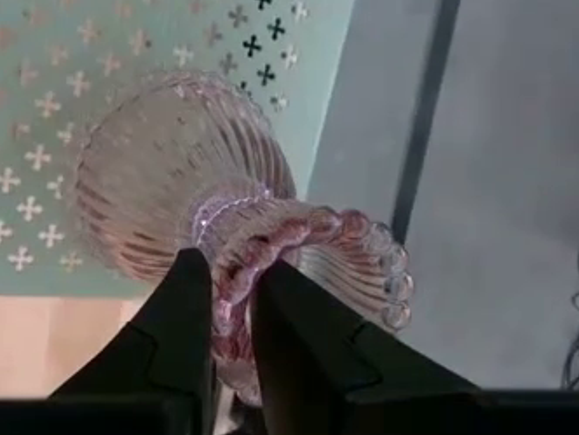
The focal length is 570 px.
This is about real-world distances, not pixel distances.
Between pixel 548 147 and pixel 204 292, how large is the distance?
2111 millimetres

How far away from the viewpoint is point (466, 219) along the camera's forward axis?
6.100 ft

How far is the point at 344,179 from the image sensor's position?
1526 mm

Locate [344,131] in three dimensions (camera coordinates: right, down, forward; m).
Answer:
(0.133, -0.218, 1.486)

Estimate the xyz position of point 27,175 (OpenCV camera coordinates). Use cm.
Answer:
(-7.8, -1.2, 15.9)

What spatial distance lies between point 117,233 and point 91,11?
67mm

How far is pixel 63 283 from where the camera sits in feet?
0.566

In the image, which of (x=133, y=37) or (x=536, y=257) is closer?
(x=133, y=37)

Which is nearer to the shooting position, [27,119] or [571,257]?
[27,119]

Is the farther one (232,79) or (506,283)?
(506,283)

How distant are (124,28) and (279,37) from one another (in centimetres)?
5.6

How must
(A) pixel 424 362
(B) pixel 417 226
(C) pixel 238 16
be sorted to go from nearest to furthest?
(A) pixel 424 362 < (C) pixel 238 16 < (B) pixel 417 226

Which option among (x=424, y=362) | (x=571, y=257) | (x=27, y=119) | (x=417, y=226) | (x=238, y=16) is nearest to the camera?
(x=424, y=362)

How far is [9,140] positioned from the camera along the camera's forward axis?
0.505 ft

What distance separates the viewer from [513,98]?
1850 millimetres

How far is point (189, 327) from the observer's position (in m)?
0.074

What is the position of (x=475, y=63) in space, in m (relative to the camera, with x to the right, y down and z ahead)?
(0.517, -0.439, 1.714)

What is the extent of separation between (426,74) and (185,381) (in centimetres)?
164.1

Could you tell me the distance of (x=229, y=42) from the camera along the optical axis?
0.616 feet

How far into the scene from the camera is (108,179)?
0.159 meters

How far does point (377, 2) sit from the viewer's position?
56.86 inches

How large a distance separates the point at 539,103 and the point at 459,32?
0.448 m

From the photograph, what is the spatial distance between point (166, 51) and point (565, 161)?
213.4cm
